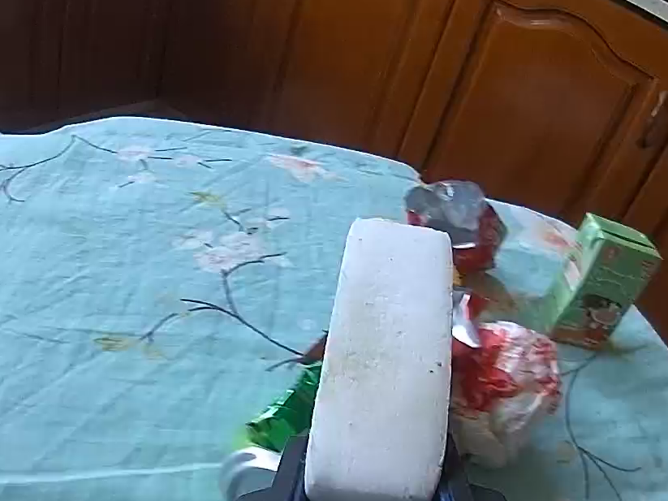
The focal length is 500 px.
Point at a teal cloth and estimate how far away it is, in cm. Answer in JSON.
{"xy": [17, 398], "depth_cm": 18.1}
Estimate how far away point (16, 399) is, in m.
0.181
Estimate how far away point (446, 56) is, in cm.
86.0
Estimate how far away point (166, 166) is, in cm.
34.2
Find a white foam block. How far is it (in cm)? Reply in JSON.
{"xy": [372, 468], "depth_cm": 9.7}
